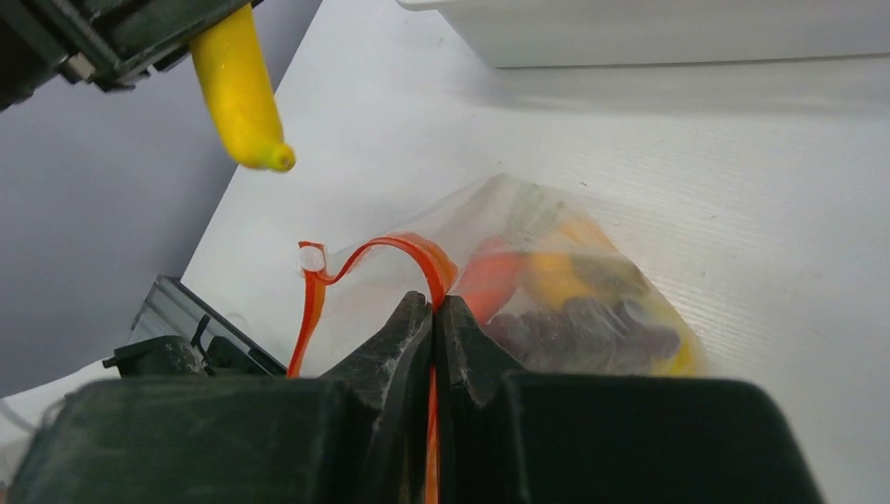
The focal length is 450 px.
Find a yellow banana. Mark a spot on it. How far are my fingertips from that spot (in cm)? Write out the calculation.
Where the fingertips would meet: at (433, 305), depth ≈ 14.9 cm
Yellow banana: at (227, 55), depth ≈ 23.8 cm
Forward = object depth - fingertip depth = 23.8 - 14.9 = 8.9 cm
Right of the fingertips ≈ -11.1 cm
Down from the fingertips ≈ -12.1 cm
Distance = sqrt(forward^2 + right^2 + down^2) = sqrt(8.9^2 + (-11.1)^2 + (-12.1)^2) = 18.7 cm
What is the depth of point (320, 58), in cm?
66.4
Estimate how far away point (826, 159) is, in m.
0.329
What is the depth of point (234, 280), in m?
0.614
